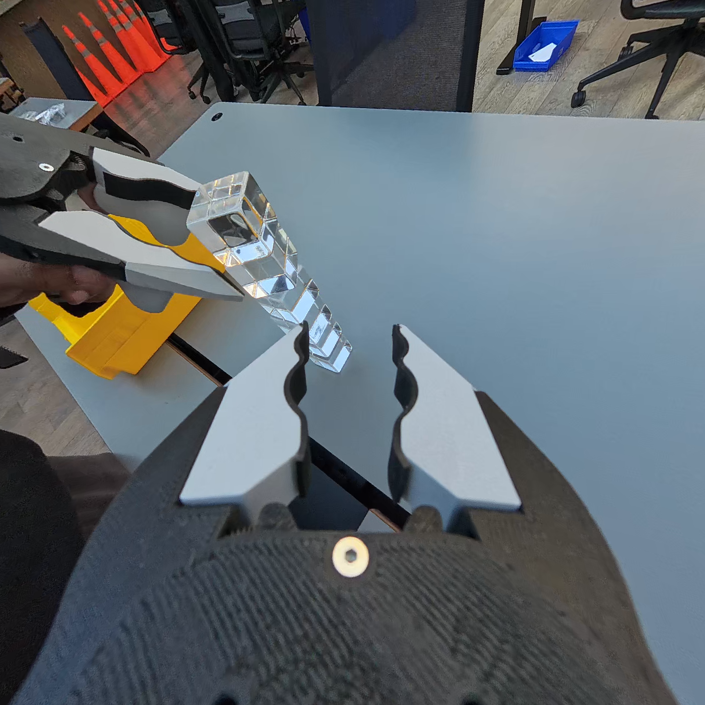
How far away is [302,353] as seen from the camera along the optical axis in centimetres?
11.8

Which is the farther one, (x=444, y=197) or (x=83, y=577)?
(x=444, y=197)

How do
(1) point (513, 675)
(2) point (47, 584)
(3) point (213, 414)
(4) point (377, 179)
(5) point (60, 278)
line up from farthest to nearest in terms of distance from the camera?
(4) point (377, 179)
(2) point (47, 584)
(5) point (60, 278)
(3) point (213, 414)
(1) point (513, 675)

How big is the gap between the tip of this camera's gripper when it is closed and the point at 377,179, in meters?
0.447

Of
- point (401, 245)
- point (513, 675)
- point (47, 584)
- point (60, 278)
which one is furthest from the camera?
point (401, 245)

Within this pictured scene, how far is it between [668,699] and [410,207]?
1.610ft

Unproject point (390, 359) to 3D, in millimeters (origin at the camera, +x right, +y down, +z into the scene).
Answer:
(45, 8, 352)

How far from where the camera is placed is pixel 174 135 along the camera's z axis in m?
2.978

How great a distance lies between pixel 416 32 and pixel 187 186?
24.15 inches

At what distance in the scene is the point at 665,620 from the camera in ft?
0.675

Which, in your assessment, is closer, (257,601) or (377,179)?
(257,601)

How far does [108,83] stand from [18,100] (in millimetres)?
3189

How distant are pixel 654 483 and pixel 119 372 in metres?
0.625

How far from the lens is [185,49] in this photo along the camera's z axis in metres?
2.760

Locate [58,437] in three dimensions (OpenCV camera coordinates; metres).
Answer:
(-1.581, 0.456, 1.593)

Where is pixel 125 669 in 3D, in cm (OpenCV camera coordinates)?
(-3.0, 4.2, 3.9)

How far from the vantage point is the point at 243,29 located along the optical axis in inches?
82.01

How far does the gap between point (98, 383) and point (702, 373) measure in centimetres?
75.6

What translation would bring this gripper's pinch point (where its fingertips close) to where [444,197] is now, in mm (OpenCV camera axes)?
(137, -215, 285)

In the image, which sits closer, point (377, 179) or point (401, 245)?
point (401, 245)

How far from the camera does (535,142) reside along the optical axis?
429mm

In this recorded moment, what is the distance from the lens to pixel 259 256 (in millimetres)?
198

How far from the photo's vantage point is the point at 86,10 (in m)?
3.774

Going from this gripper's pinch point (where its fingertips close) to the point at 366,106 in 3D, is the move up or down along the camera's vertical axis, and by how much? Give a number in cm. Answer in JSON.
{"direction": "up", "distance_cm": 55.9}

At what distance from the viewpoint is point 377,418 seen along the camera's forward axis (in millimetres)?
326

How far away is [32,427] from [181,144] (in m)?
1.906

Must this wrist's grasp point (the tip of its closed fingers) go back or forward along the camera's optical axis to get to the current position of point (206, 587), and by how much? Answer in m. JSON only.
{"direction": "back", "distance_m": 0.107}
